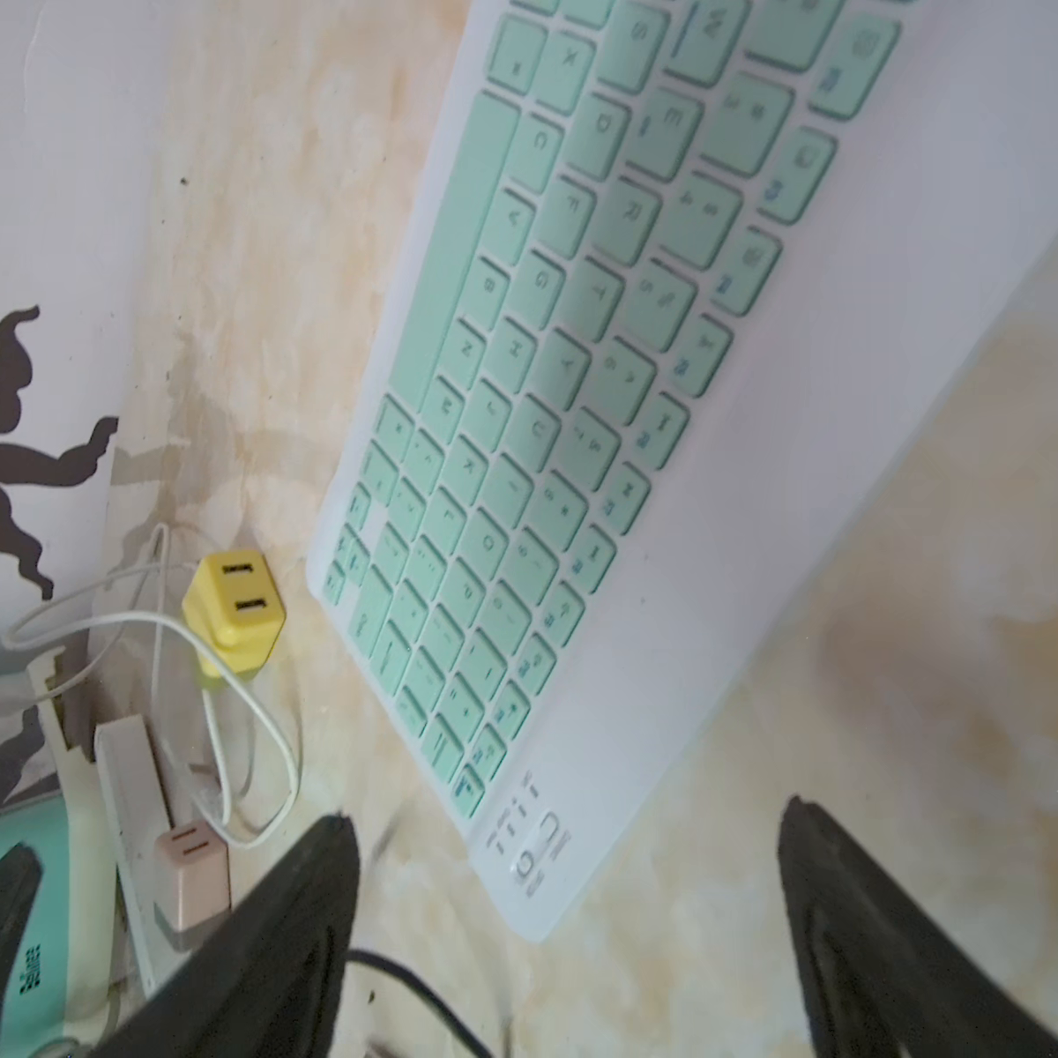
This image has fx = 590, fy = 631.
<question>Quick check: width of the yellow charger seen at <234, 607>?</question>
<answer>approximately 47 millimetres</answer>
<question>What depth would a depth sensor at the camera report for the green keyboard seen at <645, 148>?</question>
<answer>approximately 134 millimetres</answer>
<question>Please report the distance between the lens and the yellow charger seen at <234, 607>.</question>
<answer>approximately 258 millimetres</answer>
